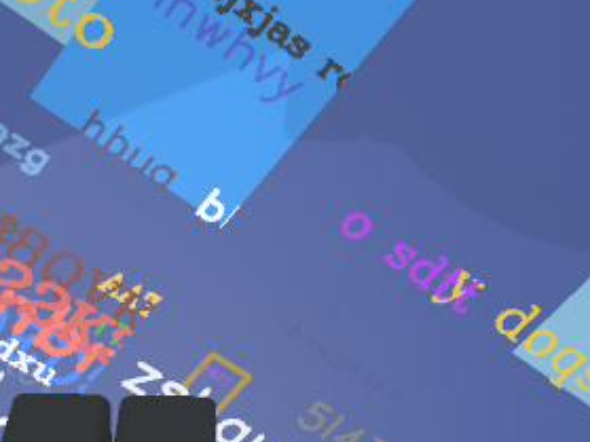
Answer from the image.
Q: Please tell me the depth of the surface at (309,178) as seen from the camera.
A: roughly 14.8 centimetres
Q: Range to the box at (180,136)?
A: roughly 14.4 centimetres
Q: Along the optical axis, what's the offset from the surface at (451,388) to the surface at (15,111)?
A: roughly -2.6 centimetres
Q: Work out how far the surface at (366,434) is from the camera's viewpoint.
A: roughly 17.1 centimetres
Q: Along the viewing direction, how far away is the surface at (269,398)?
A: roughly 16.6 centimetres
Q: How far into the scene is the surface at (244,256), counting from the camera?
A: roughly 15.4 centimetres
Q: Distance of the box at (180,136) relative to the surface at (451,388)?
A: roughly 6.2 centimetres
